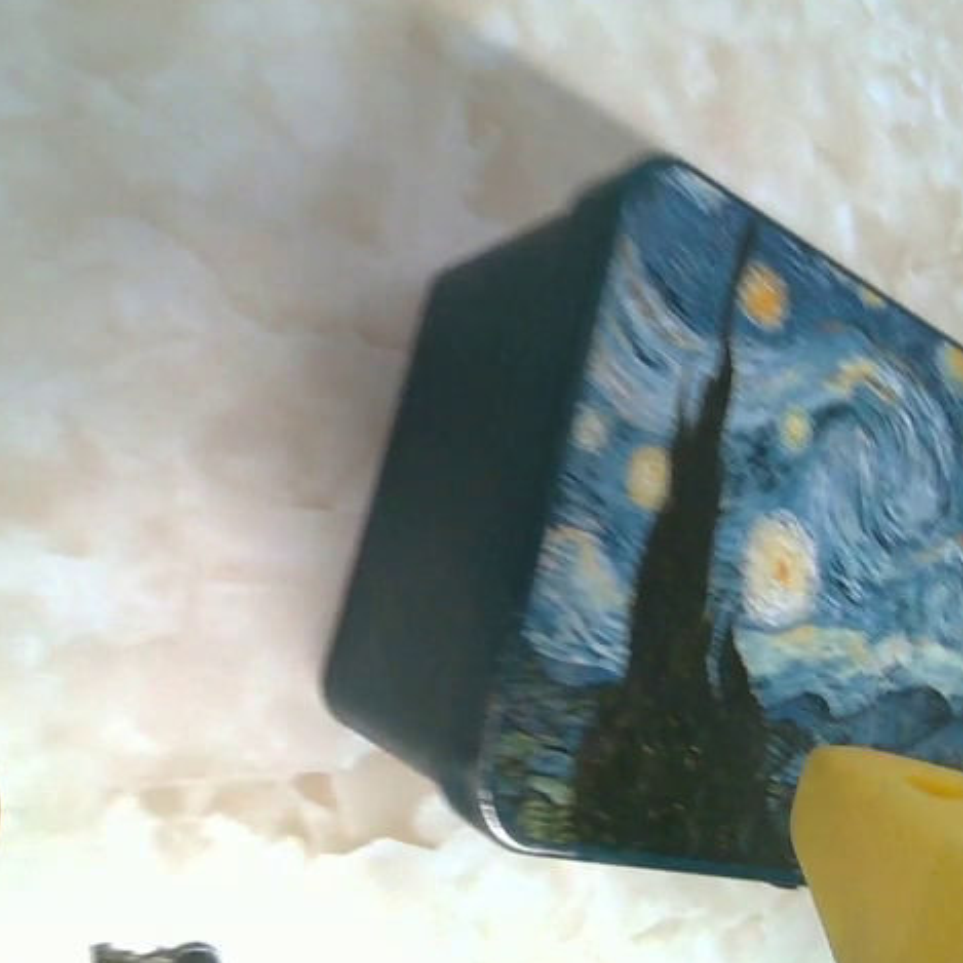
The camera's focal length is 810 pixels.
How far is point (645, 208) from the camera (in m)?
0.146
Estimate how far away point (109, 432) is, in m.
0.176
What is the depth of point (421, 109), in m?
0.212
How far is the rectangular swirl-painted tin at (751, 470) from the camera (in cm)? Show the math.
Physical size ≈ 12.7 cm
Edges: (641, 865), (814, 248)
Size in the image = sqrt((814 - 641)^2 + (865 - 248)^2) = 641 px
Distance from the camera = focal length * physical size / size in the image = 810 * 12.7 / 641 = 16.0 cm
